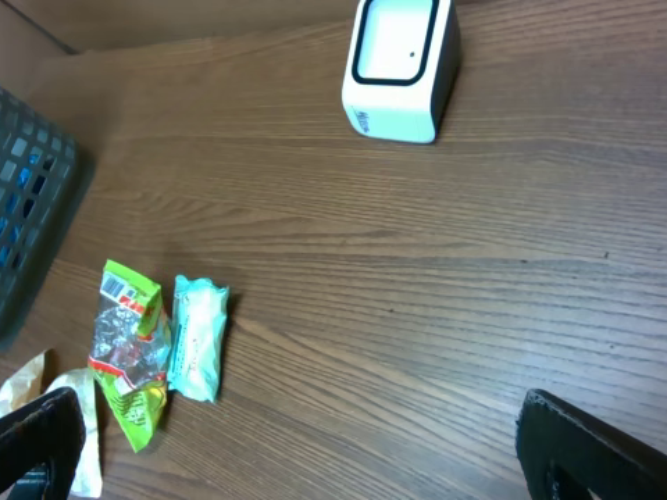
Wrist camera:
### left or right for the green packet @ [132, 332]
To line up with the green packet @ [132, 332], the gripper must shift left.

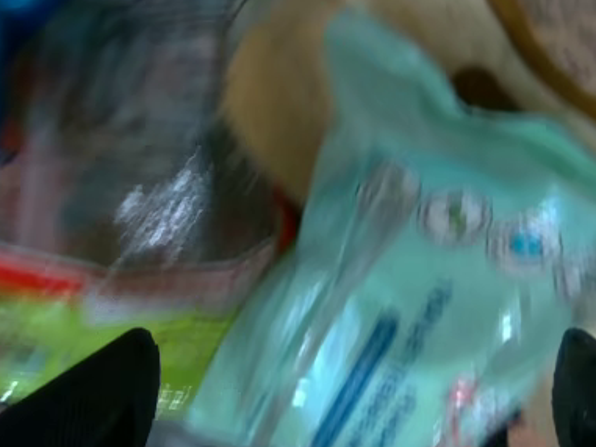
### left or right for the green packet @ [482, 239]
To line up with the green packet @ [482, 239], the gripper must shift right.

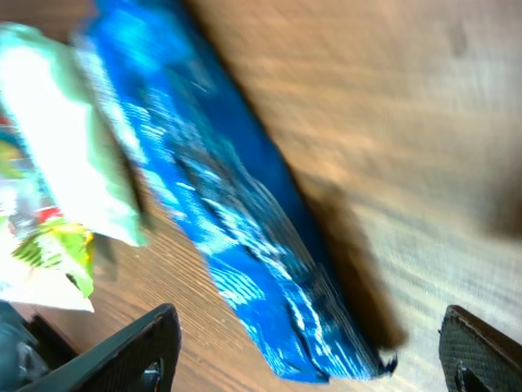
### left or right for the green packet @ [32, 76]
To line up with the green packet @ [32, 76], the gripper must shift left.

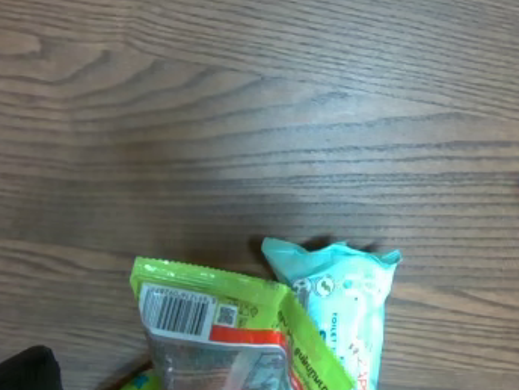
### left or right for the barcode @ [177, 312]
To line up with the barcode @ [177, 312], the gripper must shift left.

